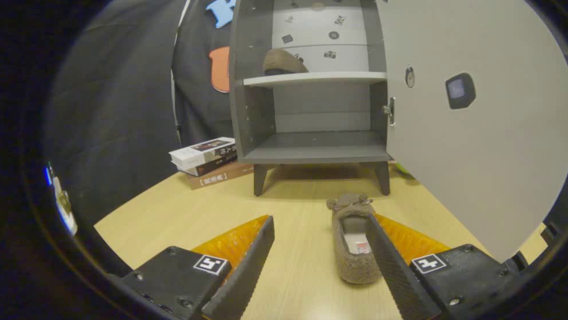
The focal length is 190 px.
(1) the depth at the spot at <426, 244>? Answer in centimeters. Use a full sentence.
Solution: Along the camera's viewing axis, the spot at <426, 244> is 7.5 cm out.
(2) Distance between the grey shoe cabinet at <312, 151> and the wooden table at <174, 218> please
Answer in centimeters. Use a full sentence.
Solution: A string stretched from the grey shoe cabinet at <312, 151> to the wooden table at <174, 218> would measure 40.4 cm.
(3) Along the viewing direction, how far away is the grey shoe cabinet at <312, 151>? Answer in centimeters. Use a full sentence.
Solution: From the viewpoint of this photo, the grey shoe cabinet at <312, 151> is 43.7 cm away.
(4) Which is further into the scene, the spot at <444, 70> or the wooden table at <174, 218>? Use a full sentence.
Solution: Comparing how far the spot at <444, 70> and the wooden table at <174, 218> are from the camera, the farther is the wooden table at <174, 218>.
(5) Find the distance between the spot at <214, 241> and the camera. Answer in centimeters. Use a full sentence.
Solution: Measured from the camera, the spot at <214, 241> is 10.5 cm away.
(6) In this image, which is closer: the spot at <254, 100> or the spot at <391, 255>? Use a full sentence.
Solution: Measured from the camera, the closer of the spot at <254, 100> and the spot at <391, 255> is the spot at <391, 255>.
